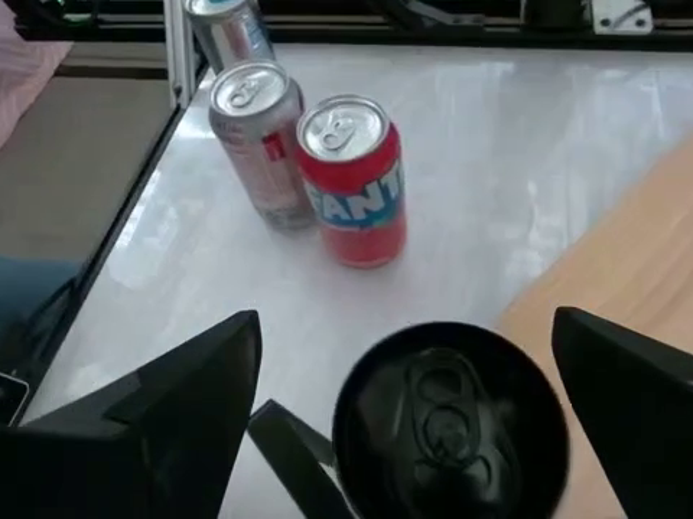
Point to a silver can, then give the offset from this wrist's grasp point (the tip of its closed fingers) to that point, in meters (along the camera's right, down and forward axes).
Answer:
[259, 144], offset (-0.070, -0.092, 0.194)

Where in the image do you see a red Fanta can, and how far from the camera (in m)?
[357, 179], 0.266 m

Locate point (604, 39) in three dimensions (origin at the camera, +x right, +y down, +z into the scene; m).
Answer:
(0.246, -0.210, 0.432)

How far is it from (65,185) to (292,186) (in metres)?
1.528

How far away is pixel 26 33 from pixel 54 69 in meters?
1.622

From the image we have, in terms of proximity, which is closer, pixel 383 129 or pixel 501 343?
pixel 501 343

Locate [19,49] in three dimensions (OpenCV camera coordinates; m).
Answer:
(-1.235, -0.794, 1.775)

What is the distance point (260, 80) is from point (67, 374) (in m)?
0.262

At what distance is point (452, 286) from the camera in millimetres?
343

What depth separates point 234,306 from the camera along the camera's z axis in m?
0.363

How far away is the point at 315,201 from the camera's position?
29.6 cm

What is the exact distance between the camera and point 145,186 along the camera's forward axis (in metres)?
0.443

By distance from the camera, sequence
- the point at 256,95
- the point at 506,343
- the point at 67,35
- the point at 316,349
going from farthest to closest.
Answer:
the point at 67,35 → the point at 316,349 → the point at 256,95 → the point at 506,343

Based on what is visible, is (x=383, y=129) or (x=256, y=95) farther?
(x=256, y=95)

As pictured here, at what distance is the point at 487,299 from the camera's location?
33.3cm

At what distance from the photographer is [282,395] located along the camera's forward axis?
0.322 metres

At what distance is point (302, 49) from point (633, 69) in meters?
0.333

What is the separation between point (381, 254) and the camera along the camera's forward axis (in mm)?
339

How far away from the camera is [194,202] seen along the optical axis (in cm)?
42.2

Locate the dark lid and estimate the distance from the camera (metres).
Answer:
(449, 420), 0.111 metres
